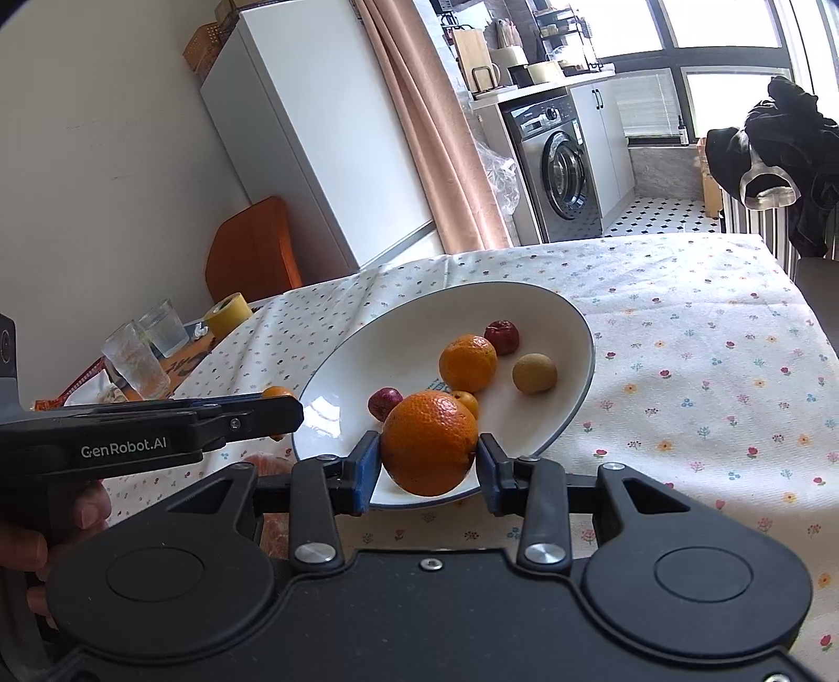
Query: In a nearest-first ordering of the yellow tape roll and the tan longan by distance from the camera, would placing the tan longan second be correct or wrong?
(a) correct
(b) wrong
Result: (b) wrong
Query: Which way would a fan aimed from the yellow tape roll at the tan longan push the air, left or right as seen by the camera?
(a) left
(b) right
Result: (b) right
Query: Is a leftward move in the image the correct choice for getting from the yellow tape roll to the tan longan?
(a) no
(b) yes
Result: (a) no
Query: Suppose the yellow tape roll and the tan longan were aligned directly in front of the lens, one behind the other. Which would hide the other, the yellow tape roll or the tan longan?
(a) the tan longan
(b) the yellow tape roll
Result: (a) the tan longan
